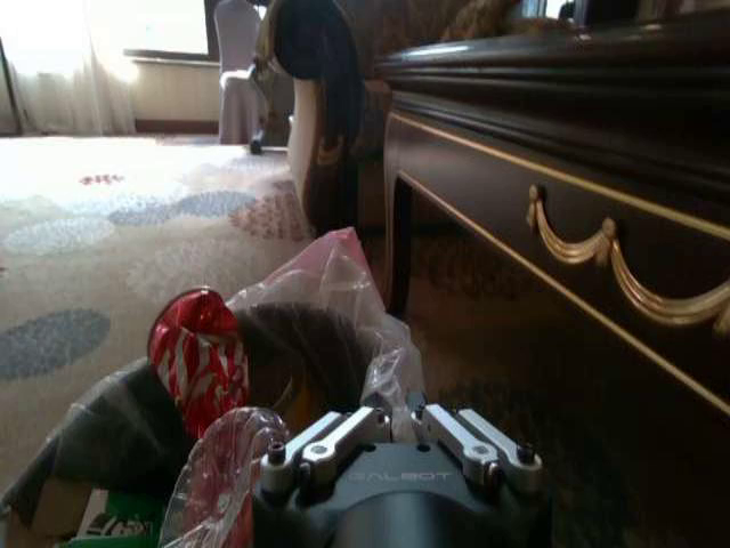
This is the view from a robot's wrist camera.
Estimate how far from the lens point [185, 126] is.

About 3.5 m.

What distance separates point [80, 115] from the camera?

About 3.2 m.

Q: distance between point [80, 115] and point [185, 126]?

About 0.8 m.

